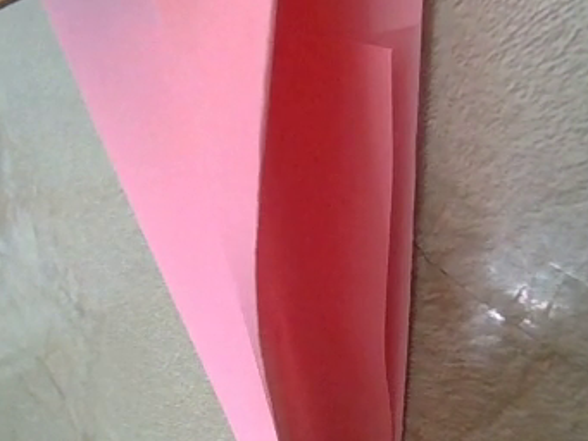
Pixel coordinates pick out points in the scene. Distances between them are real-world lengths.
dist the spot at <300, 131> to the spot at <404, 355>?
about 2.9 centimeters
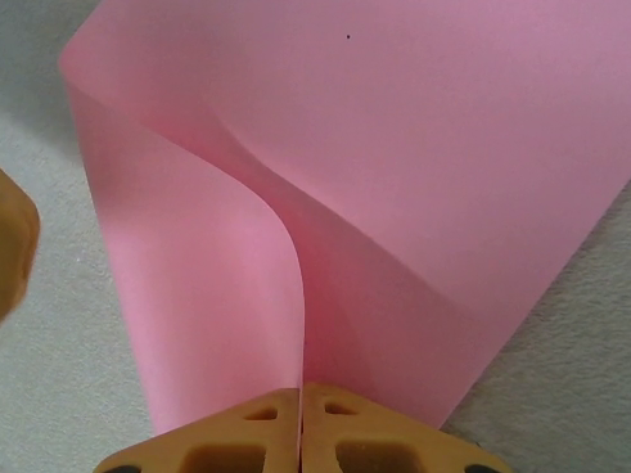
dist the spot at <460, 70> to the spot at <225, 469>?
about 6.9 centimeters
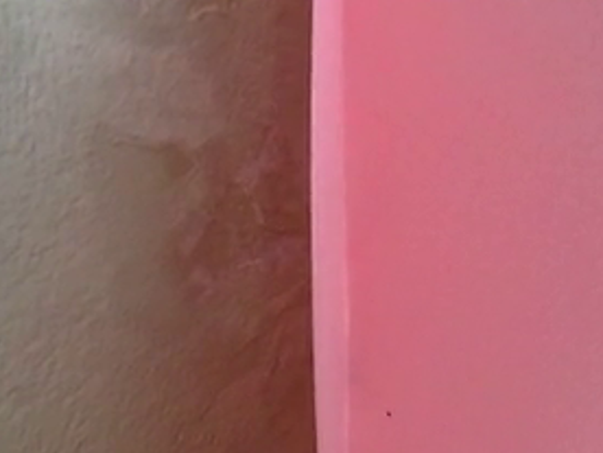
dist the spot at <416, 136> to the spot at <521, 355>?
about 3.3 centimeters
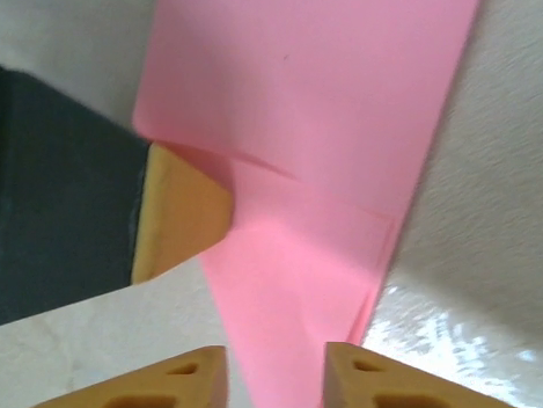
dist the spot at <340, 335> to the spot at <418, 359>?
about 2.3 centimeters
